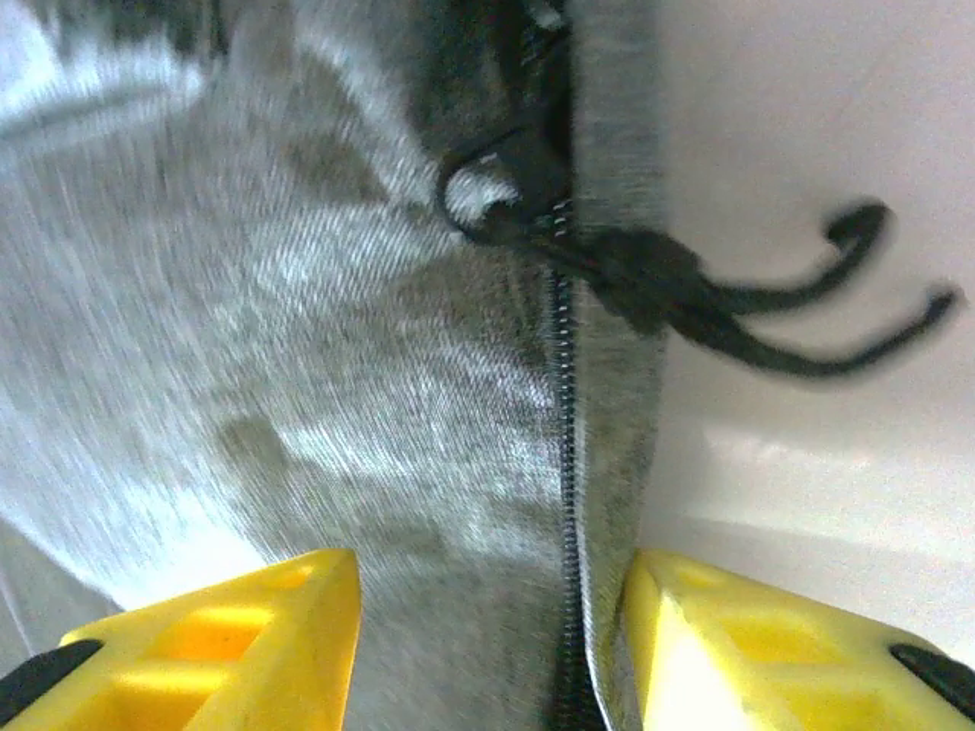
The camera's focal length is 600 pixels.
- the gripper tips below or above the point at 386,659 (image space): Above.
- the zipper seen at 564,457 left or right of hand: Right.
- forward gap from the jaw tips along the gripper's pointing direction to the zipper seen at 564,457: 19 mm.
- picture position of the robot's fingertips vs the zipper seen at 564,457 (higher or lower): Lower.
